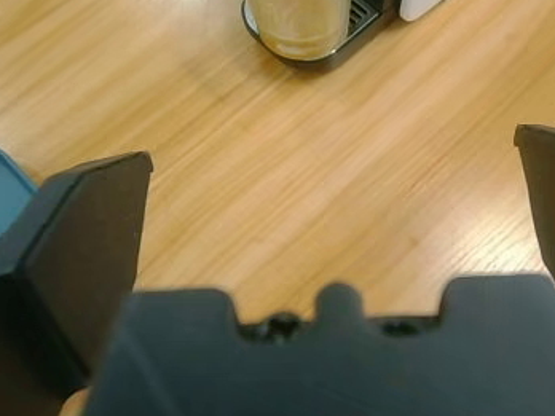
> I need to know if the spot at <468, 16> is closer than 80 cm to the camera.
yes
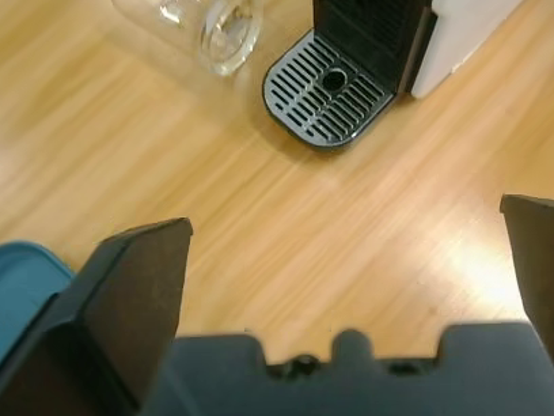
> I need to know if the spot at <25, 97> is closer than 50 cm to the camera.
yes
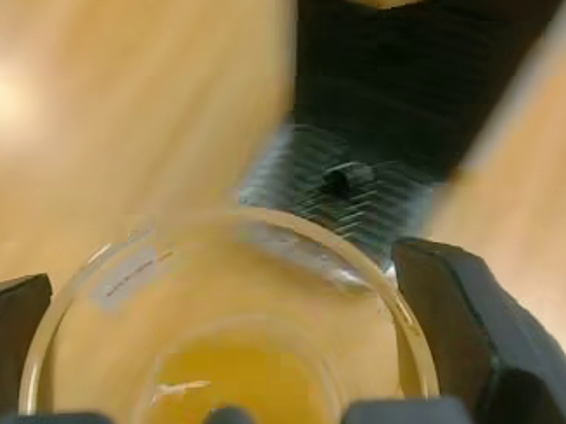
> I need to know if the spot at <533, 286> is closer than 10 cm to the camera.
no
